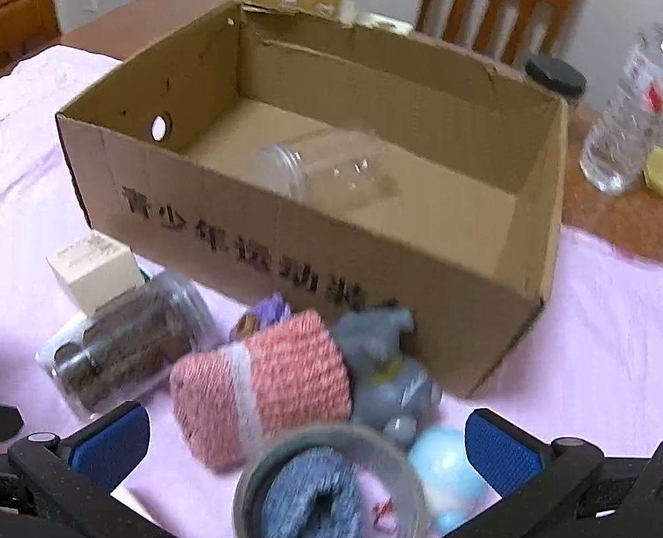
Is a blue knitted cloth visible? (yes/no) yes
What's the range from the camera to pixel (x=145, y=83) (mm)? about 323 mm
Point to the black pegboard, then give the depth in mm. not visible
